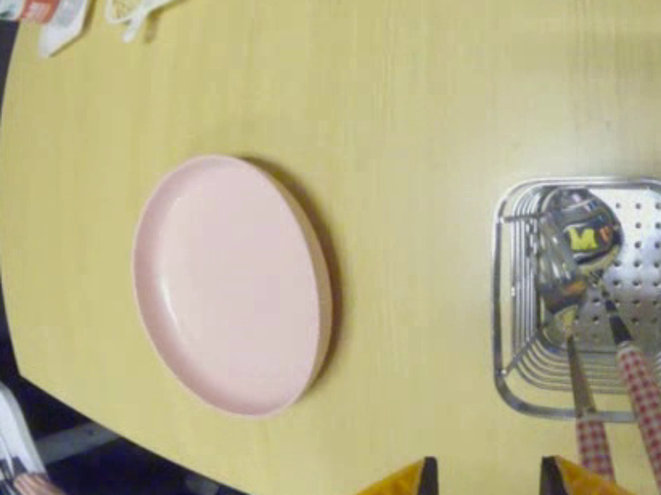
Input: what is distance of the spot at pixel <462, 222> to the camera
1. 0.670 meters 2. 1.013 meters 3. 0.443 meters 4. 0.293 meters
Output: 4
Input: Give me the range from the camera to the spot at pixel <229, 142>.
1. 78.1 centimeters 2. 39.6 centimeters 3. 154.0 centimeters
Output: 2
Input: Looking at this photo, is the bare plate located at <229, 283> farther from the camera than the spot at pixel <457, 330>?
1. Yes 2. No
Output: 1
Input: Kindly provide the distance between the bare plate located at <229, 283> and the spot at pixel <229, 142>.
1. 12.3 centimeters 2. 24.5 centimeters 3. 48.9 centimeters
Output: 1
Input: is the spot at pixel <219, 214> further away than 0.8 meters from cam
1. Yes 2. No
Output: 2
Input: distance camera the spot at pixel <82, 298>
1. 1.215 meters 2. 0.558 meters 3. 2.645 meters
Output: 2
